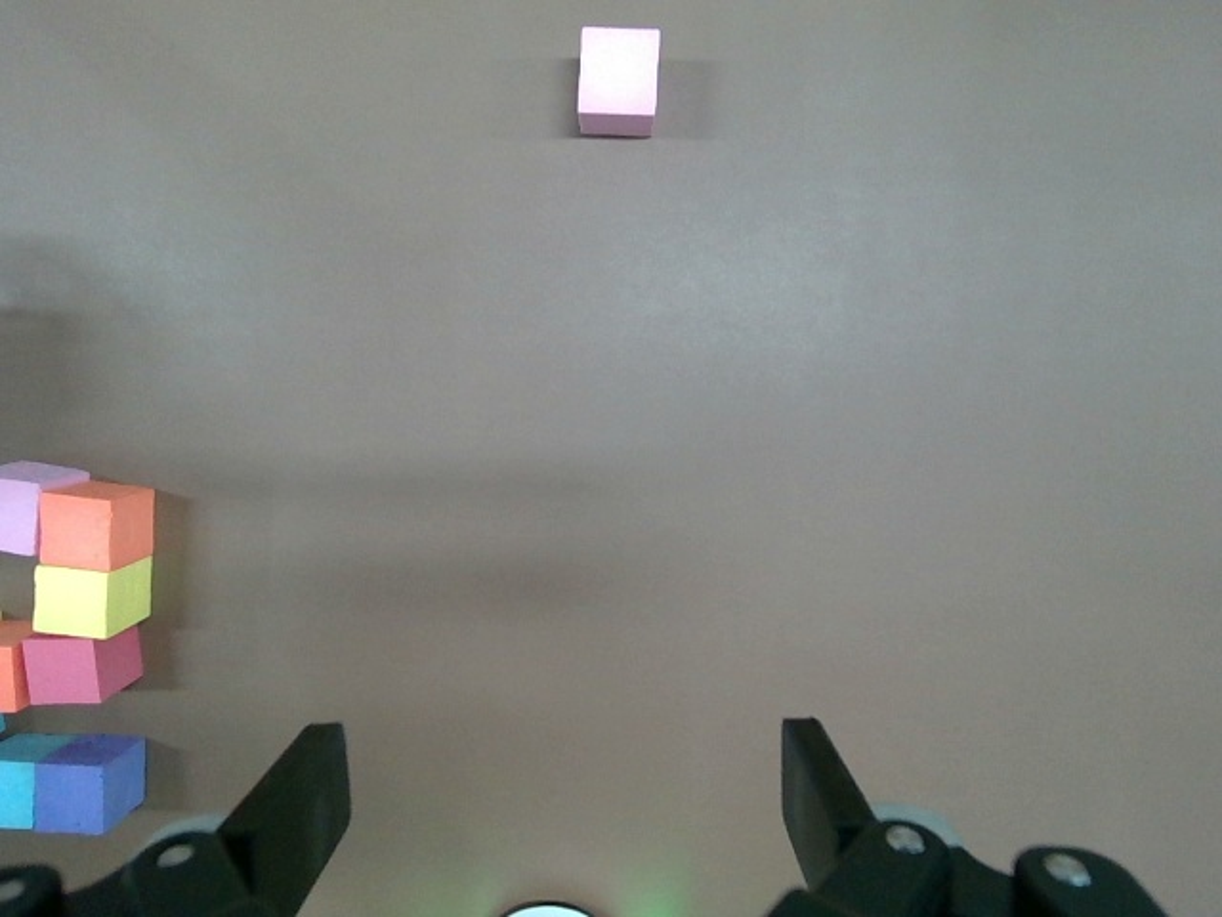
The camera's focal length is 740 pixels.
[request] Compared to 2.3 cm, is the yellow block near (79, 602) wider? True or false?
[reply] True
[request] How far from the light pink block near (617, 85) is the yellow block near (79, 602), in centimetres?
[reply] 60.7 cm
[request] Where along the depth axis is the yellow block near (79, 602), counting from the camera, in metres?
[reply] 0.615 m
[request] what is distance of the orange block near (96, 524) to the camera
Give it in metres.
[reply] 0.604 m
